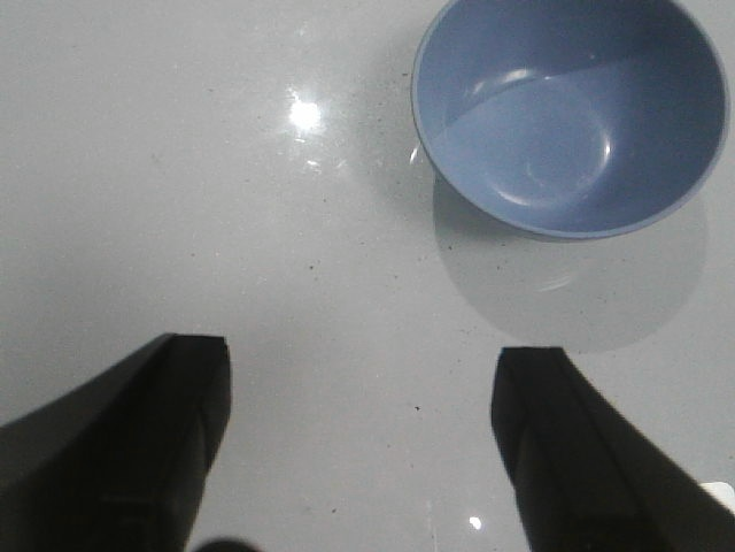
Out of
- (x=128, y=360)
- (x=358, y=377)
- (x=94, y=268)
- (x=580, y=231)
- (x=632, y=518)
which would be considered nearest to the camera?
(x=632, y=518)

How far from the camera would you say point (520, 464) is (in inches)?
3.72

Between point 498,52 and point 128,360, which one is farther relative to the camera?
point 498,52

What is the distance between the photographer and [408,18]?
1.073 ft

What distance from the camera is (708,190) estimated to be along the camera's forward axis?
291mm

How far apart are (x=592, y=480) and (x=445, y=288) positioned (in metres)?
0.206

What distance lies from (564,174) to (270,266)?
0.527ft

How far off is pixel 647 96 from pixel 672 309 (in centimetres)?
10.5

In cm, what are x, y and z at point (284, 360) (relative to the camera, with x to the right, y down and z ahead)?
(-4.1, 5.4, 27.6)

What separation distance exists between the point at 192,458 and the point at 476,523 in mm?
200

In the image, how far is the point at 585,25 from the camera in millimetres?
286

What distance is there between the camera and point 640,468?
0.079m

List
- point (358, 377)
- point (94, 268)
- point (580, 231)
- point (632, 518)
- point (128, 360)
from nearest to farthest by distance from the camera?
point (632, 518) → point (128, 360) → point (580, 231) → point (358, 377) → point (94, 268)

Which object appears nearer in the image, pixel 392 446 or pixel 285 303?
pixel 392 446

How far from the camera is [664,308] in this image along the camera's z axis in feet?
0.901

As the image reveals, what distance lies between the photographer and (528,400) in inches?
3.69

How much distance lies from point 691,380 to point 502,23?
0.637 feet

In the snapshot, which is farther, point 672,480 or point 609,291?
point 609,291

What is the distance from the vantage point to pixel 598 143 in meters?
0.300

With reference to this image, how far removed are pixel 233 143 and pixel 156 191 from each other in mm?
49

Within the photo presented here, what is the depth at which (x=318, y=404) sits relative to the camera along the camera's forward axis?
0.270 meters

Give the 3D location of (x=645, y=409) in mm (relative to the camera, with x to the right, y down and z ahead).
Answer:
(128, 74, 262)

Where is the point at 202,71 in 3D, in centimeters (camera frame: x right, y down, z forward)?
(-9.5, -10.2, 32.4)
